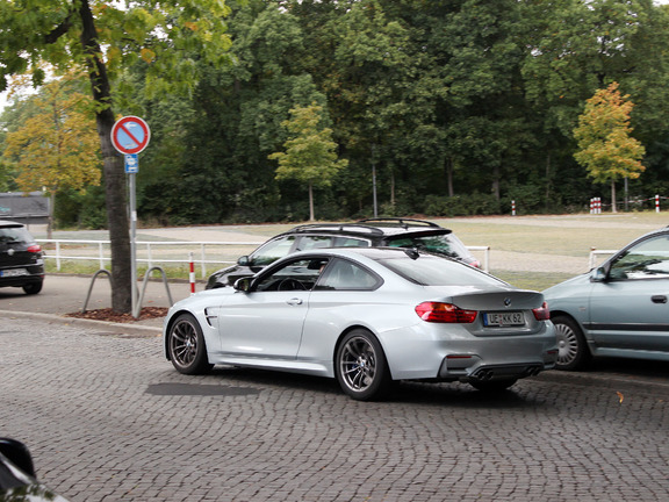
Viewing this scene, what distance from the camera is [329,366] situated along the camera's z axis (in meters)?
8.41

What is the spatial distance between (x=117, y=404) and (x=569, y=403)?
13.9 ft

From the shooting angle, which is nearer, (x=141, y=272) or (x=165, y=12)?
(x=165, y=12)

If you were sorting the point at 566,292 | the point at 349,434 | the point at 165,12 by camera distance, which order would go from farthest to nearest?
the point at 165,12
the point at 566,292
the point at 349,434

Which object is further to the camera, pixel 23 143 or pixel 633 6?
pixel 633 6

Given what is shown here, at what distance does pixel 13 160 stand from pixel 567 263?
29572 millimetres

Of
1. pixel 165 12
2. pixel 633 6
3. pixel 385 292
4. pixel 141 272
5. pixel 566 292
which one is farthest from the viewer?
pixel 633 6

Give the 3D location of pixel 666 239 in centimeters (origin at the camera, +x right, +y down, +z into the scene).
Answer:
(339, -11, 886)

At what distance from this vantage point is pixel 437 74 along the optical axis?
63.6m

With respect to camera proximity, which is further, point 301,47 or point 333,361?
point 301,47

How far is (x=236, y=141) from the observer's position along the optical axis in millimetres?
64123

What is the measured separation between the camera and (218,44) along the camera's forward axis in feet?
51.7

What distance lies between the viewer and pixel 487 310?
7.74m

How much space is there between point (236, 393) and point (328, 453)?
2.73m

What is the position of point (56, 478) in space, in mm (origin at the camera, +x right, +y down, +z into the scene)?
(-1793, 1463, 5612)

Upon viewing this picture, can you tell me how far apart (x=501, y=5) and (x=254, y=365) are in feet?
194

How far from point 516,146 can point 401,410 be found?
193 feet

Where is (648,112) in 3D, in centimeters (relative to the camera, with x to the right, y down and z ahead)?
(2175, -961, 5995)

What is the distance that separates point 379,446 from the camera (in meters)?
6.37

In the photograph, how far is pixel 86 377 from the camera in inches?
385

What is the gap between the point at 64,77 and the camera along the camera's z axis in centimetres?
4020

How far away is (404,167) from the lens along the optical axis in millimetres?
67646

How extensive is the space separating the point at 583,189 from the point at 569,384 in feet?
192
